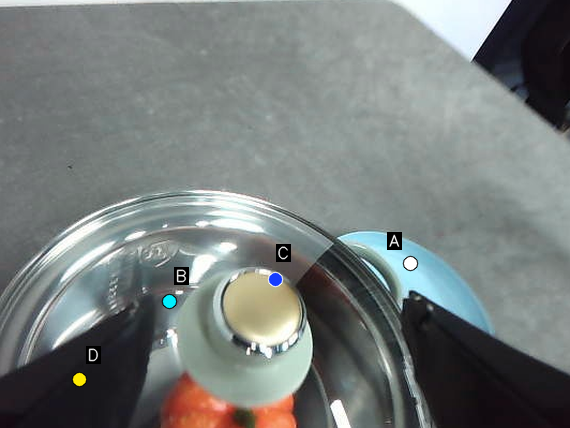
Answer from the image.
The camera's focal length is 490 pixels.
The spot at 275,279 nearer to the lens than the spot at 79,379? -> No
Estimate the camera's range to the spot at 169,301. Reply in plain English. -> The z-distance from the camera to the spot at 169,301 is 35.6 cm.
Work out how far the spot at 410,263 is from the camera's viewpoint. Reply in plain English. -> In this image, the depth of the spot at 410,263 is roughly 55.4 cm.
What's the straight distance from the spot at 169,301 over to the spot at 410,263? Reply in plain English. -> As the crow flies, the spot at 169,301 to the spot at 410,263 is 30.1 cm.
